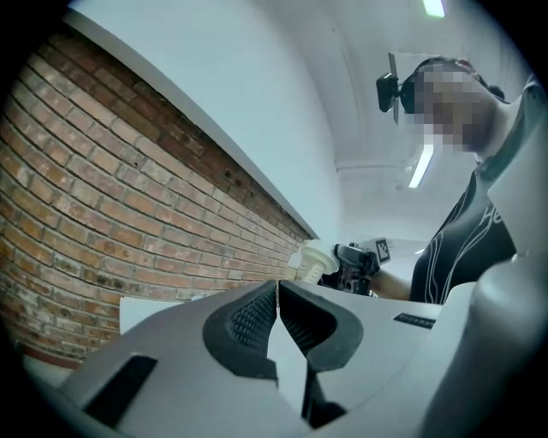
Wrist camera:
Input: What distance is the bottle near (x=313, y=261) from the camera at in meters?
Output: 0.237 m.
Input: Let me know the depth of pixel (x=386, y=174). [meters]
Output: 2.038 m.
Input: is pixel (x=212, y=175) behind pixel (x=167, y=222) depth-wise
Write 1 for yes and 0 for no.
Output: 1
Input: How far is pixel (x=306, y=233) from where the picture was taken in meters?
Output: 1.467 m.
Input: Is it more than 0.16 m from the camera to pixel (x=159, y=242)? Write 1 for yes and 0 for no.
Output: 1
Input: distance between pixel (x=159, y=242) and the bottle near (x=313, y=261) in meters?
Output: 0.506 m.
